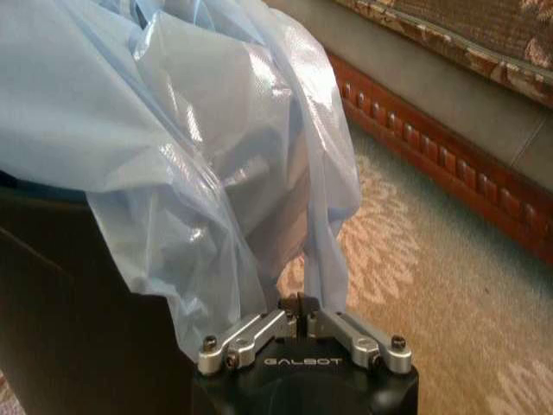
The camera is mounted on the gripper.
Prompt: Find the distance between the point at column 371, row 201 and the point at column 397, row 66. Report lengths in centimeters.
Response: around 22.1cm

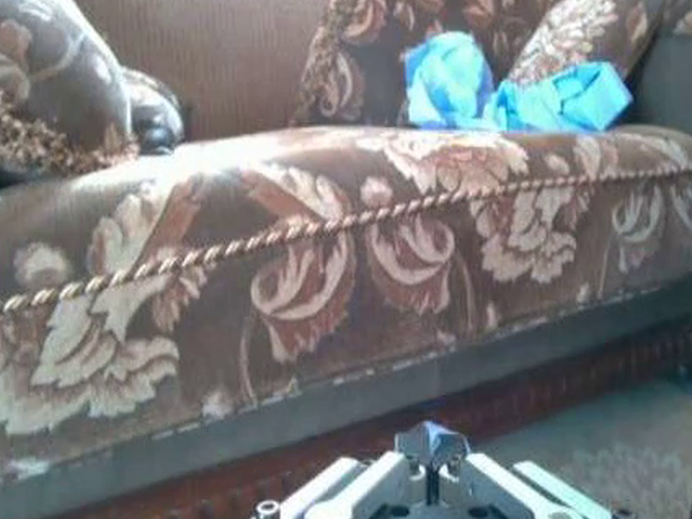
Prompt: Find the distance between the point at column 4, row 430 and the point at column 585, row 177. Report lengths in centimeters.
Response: around 81.6cm

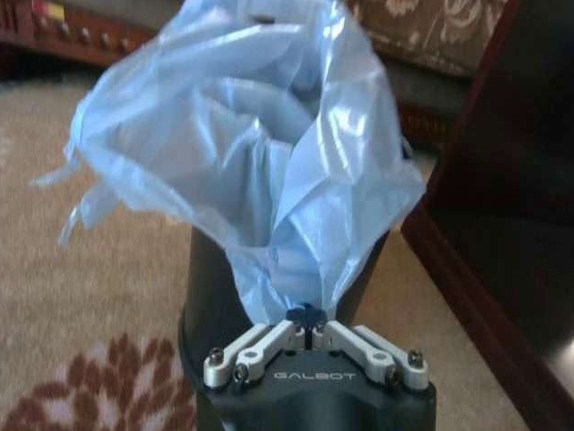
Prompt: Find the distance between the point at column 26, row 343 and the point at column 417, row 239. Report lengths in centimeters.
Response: around 70.4cm

